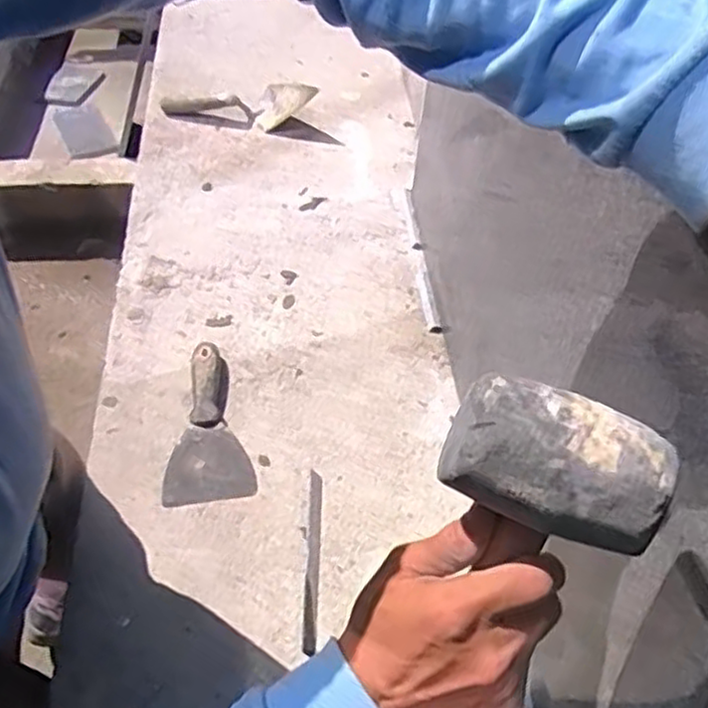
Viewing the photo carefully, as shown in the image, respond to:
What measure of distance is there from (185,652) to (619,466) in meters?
0.499

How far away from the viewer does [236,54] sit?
140.5 centimetres

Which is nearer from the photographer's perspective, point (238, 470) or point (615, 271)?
point (615, 271)

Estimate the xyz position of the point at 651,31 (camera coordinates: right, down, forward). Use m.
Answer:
(0.104, -0.113, 0.249)

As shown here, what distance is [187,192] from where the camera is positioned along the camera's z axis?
3.597 ft

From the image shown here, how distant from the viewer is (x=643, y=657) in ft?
2.203

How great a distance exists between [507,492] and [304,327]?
638 mm

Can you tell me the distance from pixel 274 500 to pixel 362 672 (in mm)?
424

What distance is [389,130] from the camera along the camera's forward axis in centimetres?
122.0

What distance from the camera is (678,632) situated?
671 mm

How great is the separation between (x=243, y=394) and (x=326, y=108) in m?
0.643

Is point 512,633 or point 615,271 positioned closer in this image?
point 512,633

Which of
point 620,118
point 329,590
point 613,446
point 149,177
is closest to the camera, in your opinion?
point 620,118

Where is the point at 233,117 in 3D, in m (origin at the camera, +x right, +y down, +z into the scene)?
(-0.210, -0.411, 1.234)

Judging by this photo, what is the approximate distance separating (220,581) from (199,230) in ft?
1.784

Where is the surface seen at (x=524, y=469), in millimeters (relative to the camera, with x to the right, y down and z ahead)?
(71, 48, 296)

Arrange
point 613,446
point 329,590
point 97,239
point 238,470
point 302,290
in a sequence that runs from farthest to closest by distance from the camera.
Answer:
1. point 97,239
2. point 302,290
3. point 238,470
4. point 329,590
5. point 613,446

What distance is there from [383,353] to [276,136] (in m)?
0.507

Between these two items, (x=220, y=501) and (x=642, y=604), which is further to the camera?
(x=220, y=501)

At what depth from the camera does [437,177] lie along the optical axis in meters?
1.098

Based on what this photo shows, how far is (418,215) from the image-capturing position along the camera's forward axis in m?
1.064

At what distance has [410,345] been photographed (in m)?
0.901

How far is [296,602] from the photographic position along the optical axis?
2.244 ft
